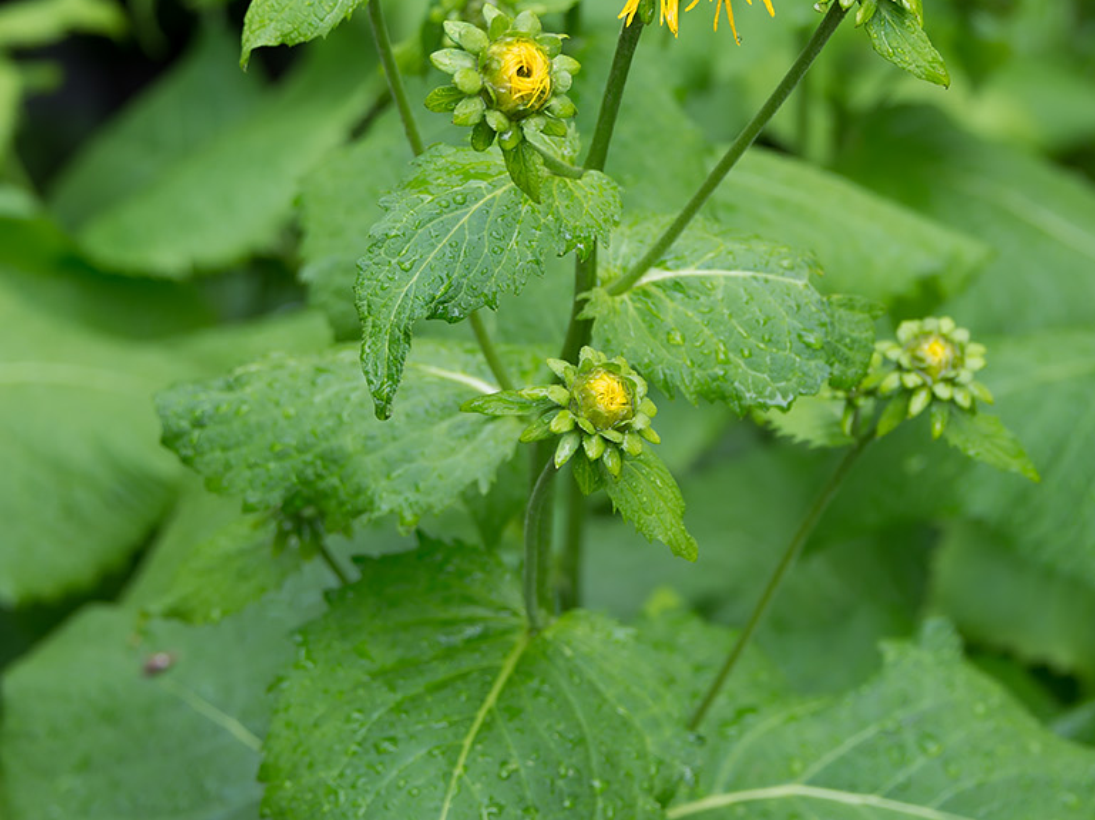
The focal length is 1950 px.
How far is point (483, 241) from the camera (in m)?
0.473
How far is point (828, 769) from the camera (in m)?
0.638
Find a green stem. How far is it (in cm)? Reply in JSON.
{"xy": [597, 161], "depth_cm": 52.8}
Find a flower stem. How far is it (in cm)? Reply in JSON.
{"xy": [732, 151], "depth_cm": 50.0}
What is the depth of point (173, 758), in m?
0.726
